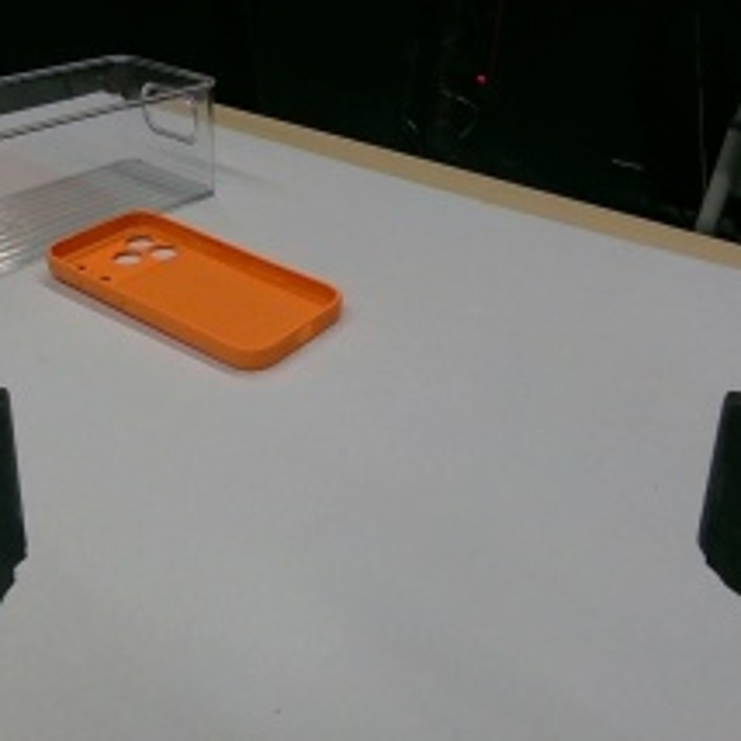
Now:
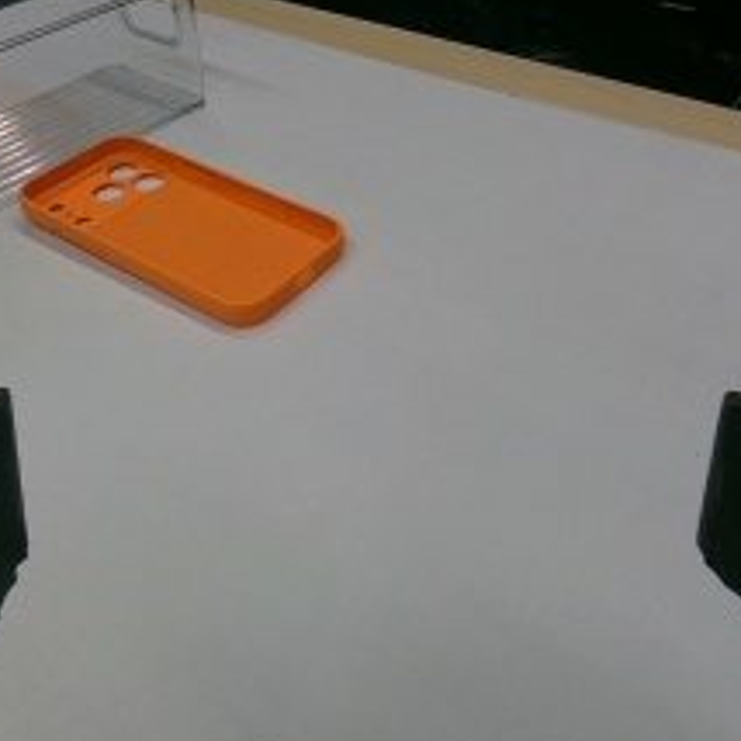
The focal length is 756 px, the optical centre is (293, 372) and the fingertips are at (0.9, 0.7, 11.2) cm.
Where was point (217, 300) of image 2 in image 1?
[228, 344]
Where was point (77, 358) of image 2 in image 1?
[97, 388]
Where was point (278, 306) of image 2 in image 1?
[283, 355]
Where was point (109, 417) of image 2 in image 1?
[125, 437]
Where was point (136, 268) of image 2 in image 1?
[154, 317]
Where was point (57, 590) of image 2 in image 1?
[54, 593]
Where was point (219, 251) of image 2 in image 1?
[229, 309]
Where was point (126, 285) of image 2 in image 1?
[142, 333]
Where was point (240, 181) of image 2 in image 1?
[247, 253]
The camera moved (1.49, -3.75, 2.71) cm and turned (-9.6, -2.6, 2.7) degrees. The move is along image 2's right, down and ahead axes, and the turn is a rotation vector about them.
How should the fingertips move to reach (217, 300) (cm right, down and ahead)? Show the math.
In image 1: (228, 344)
Lens distortion: small
With the camera's turn undone = (228, 344) rotated by (9.6, 2.6, -2.7) degrees = (257, 218)
Shift in y = 218 - 300 = -82 px
Pixels from centre = 218 - 372 = -154 px
Depth = (focal length × move down - pixels from centre × move ahead) / shift = (756 × (-3.75) - (-154) × 2.71) / (-82) = (-2835 - (-417.34)) / (-82) = -2417.66 / (-82) = 29.5 cm
Right of the camera = (x - centre x) × depth / focal length = (217 - 293) × 29.5 / 756 = -3.0 cm
Down from the camera = (y - centre y) × depth / focal length = (300 - 372) × 29.5 / 756 = -2.8 cm
From the fingertips = (right, down, depth) - fingertips = (-3.0, -2.8, 29.5) - (0.9, 0.7, 11.2) = (-3.9, -3.5, 18.3) cm
If I closed now, would that point be between the fingertips? no
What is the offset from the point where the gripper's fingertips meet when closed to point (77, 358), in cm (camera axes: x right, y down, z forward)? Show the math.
In image 1: (97, 388)
Lens distortion: small
With the camera's turn undone = (97, 388) rotated by (9.6, 2.6, -2.7) degrees = (130, 270)
Shift in y = 270 - 358 = -88 px
Pixels from centre = 270 - 372 = -102 px
Depth = (focal length × move down - pixels from centre × move ahead) / shift = (756 × (-3.75) - (-102) × 2.71) / (-88) = (-2835 - (-276.42)) / (-88) = -2558.58 / (-88) = 29.1 cm
Right of the camera = (x - centre x) × depth / focal length = (77 - 293) × 29.1 / 756 = -8.3 cm
Down from the camera = (y - centre y) × depth / focal length = (358 - 372) × 29.1 / 756 = -0.5 cm
From the fingertips = (right, down, depth) - fingertips = (-8.3, -0.5, 29.1) - (0.9, 0.7, 11.2) = (-9.2, -1.2, 17.9) cm
If I closed now, would that point be between the fingertips? no
